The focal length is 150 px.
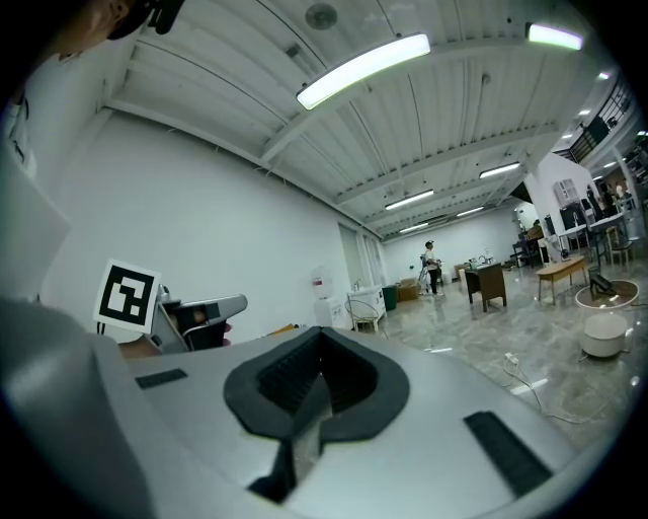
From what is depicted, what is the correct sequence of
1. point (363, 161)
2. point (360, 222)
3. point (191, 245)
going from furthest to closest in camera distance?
point (360, 222), point (363, 161), point (191, 245)

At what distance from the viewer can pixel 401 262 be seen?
4968 mm

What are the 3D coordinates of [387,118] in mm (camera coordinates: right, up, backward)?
(795, 1729, -1490)

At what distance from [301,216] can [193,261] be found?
1.710 metres

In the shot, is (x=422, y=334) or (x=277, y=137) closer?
(x=277, y=137)

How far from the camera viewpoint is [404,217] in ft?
15.194

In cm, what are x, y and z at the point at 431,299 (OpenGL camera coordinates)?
(296.8, -126.1, -366.4)

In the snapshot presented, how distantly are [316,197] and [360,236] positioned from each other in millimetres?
2113

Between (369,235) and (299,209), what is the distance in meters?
3.169

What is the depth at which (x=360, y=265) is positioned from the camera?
4.406 metres

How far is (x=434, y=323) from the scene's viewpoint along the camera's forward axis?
213.5cm

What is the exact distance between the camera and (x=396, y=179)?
8.491 ft

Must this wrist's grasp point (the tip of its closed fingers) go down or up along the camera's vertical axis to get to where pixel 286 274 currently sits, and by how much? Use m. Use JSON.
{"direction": "down", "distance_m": 0.195}

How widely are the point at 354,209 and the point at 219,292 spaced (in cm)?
366.4

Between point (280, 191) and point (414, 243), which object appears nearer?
point (280, 191)

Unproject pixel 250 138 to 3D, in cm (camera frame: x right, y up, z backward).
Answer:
(-91.7, 143.1, -152.5)

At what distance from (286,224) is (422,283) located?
16.613 feet

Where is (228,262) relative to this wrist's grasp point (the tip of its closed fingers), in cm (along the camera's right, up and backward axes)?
(-89.2, -2.1, -118.9)

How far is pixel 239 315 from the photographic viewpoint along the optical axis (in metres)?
1.236

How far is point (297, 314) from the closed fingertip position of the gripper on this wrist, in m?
1.868

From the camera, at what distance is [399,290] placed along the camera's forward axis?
4.510 m

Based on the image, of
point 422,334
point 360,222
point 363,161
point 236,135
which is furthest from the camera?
point 360,222

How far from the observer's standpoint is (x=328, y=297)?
2091 mm

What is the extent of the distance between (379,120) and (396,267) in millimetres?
4487

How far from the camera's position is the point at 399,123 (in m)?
1.562

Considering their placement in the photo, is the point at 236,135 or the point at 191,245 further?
the point at 236,135

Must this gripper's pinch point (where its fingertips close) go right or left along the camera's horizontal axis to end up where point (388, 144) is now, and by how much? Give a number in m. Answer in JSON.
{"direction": "right", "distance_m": 0.972}
